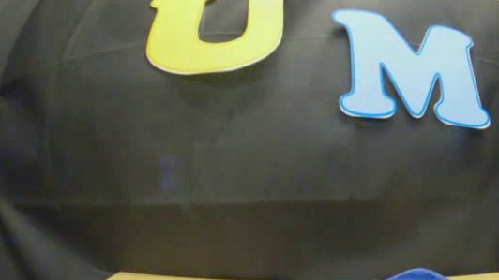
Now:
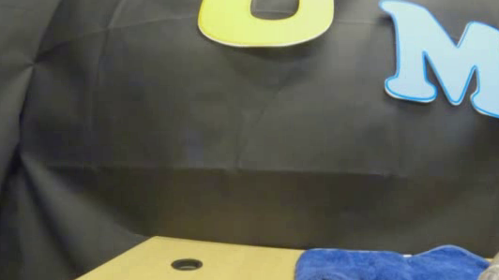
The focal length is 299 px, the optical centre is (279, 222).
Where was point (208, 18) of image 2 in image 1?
[156, 45]
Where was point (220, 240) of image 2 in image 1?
[182, 274]
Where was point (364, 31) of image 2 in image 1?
[318, 46]
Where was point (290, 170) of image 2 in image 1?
[245, 201]
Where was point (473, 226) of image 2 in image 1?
[445, 244]
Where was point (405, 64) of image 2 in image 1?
[361, 78]
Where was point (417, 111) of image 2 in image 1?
[377, 128]
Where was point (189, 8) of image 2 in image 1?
[140, 35]
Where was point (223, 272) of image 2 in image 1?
out of view
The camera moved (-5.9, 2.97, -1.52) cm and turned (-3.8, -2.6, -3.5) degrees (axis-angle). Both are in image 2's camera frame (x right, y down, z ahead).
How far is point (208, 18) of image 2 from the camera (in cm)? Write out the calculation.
In image 1: (156, 45)
Lens distortion: too large to triangulate
Depth by eye: about 51.4 cm
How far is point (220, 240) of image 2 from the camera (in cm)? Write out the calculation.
In image 1: (182, 274)
Lens distortion: too large to triangulate
Depth by eye: about 66.9 cm
